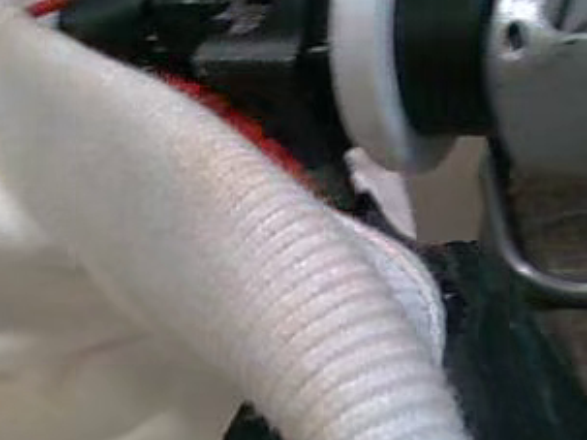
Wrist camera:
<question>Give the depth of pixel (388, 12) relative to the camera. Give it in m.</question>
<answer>0.157</answer>
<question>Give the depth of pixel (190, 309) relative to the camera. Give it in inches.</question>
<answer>2.7</answer>
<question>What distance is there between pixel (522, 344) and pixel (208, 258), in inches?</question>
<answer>1.1</answer>
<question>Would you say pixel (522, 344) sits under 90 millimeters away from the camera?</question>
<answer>yes</answer>
